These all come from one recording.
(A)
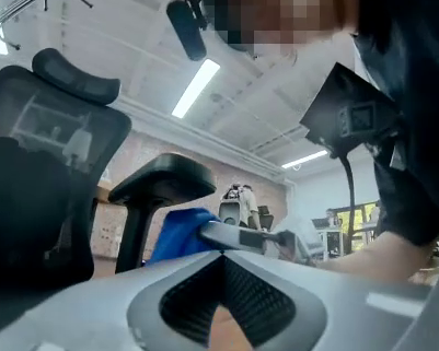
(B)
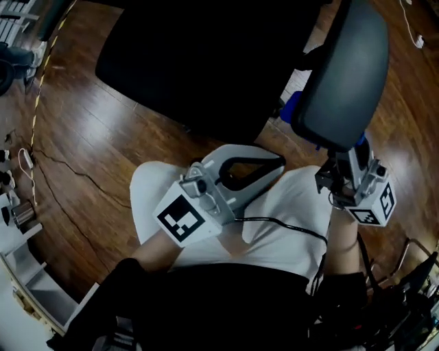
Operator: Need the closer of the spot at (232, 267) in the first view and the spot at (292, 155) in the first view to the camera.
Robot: The spot at (232, 267) in the first view is closer.
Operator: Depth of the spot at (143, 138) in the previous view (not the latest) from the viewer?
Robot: Its depth is about 2.86 metres.
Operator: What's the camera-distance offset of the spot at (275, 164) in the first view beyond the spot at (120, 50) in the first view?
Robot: About 2.48 metres.
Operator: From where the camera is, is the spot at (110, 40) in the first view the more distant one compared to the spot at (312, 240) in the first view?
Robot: Yep
